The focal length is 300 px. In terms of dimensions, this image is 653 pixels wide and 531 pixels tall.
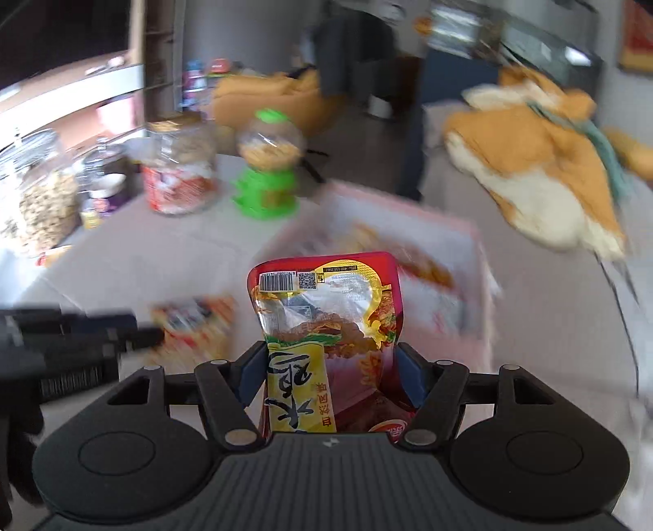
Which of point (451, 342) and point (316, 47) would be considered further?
point (316, 47)

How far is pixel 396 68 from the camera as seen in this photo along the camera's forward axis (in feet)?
4.259

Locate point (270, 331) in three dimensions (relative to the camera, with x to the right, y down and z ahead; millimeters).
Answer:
(-27, 25, 134)

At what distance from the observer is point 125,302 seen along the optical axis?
27.3 cm

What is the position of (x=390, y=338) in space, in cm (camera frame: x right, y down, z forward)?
(2.7, 2.8, 13.3)

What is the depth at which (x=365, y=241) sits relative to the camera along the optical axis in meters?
0.346

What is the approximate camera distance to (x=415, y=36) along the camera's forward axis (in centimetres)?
329.9

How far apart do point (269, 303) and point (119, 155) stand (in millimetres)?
711

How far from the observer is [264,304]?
139mm

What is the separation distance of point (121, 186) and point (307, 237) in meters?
0.446

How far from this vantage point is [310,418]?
0.109 m

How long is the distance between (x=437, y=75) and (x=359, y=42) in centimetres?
40.5

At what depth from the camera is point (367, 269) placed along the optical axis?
0.466 feet

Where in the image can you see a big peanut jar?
[45,200]

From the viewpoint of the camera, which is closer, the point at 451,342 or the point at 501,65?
the point at 451,342

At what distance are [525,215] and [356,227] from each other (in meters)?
0.524

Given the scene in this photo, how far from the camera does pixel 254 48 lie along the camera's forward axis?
9.614 ft

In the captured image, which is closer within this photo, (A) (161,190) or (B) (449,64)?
(A) (161,190)
